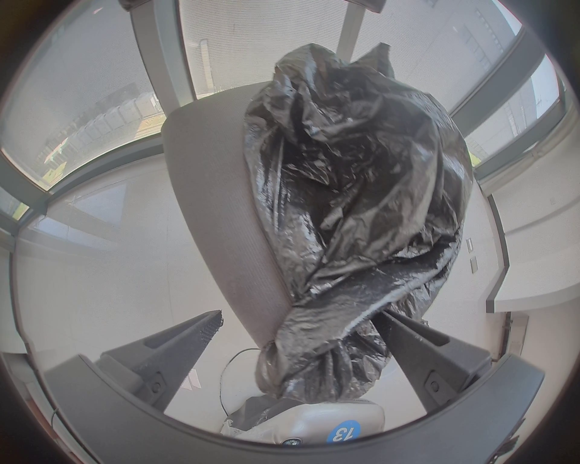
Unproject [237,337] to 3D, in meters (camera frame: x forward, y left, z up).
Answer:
(0.455, 0.178, -0.357)

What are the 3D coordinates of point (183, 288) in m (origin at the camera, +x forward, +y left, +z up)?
(0.464, 0.372, -0.197)

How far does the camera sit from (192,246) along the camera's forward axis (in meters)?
0.509

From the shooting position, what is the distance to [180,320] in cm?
43.3

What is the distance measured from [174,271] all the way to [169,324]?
0.643 feet

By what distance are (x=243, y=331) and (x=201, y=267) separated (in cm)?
26.5

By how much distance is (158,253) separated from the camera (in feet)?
1.554

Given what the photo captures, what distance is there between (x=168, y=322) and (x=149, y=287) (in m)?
0.148

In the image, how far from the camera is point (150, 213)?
1.639 feet

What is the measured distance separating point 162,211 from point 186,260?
22.7 centimetres

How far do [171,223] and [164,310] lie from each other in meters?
0.323

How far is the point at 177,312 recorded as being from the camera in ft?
1.437

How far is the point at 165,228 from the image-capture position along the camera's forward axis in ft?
1.642

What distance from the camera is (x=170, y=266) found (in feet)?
1.552

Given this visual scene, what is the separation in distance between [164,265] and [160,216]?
0.641 feet

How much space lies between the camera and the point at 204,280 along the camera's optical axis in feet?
1.597

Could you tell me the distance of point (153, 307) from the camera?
1.380 feet

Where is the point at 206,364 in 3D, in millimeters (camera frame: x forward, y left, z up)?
(406, 291, -464)
